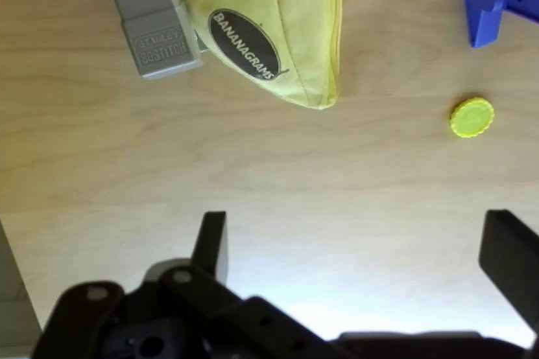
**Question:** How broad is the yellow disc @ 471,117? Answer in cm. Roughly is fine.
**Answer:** 3 centimetres

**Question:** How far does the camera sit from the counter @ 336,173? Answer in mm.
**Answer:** 374 millimetres

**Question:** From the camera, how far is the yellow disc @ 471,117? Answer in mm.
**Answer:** 356 millimetres

